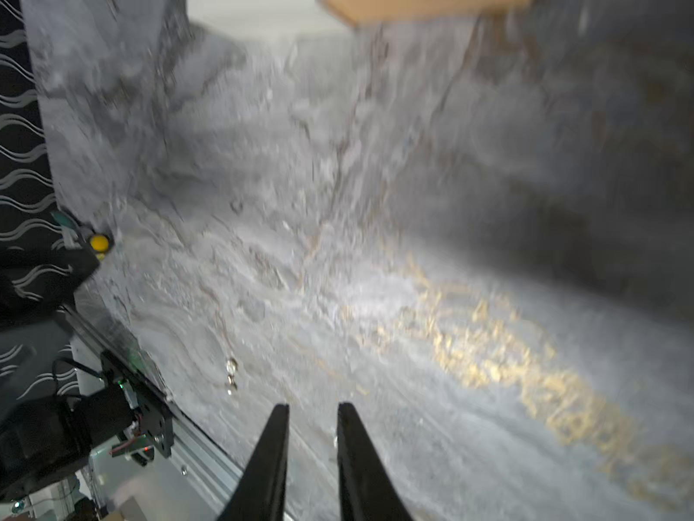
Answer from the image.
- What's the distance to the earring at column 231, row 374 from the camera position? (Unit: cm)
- 26.4cm
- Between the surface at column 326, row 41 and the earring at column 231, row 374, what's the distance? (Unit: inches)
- 10.1in
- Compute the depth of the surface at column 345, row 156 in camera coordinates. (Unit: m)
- 0.165m
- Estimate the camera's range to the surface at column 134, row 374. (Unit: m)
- 0.394m
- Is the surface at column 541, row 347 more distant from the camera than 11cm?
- yes
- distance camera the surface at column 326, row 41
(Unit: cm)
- 15.8cm
